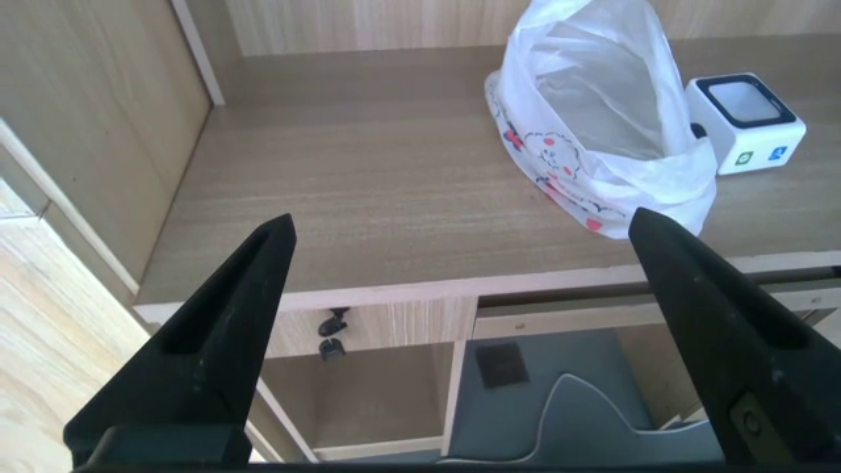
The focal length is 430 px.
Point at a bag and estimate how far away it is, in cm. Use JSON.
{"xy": [582, 91], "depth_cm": 60.6}
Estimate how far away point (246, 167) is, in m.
0.506
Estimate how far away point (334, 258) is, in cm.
42.1
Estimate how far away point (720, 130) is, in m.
0.493
